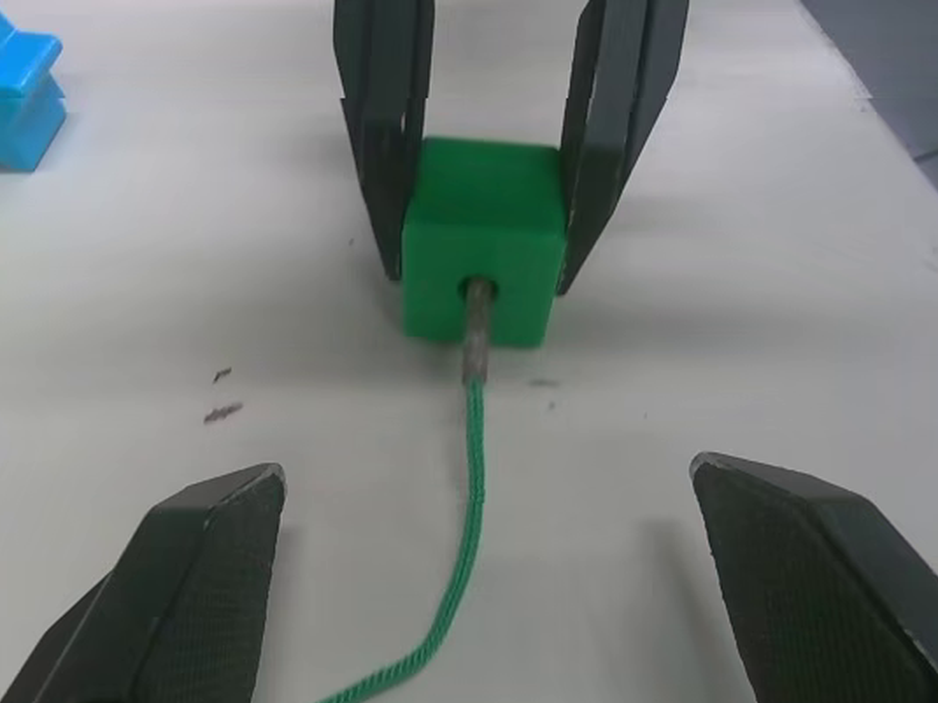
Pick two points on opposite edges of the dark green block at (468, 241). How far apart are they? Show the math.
Real size ≈ 2.8 cm
Opposite edges: (403, 237), (566, 248)
Size in the image = sqrt((566 - 403)^2 + (248 - 237)^2) = 163 px
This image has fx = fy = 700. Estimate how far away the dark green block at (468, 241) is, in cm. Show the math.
Depth = focal length * real size / size in the image = 700 * 2.8 / 163 = 12.0 cm
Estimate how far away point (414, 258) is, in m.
0.123
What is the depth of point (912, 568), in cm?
6.5
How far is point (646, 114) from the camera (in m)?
0.114
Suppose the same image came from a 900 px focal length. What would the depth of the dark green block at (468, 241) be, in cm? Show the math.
Depth = focal length * real size / size in the image = 900 * 2.8 / 163 = 15.5 cm
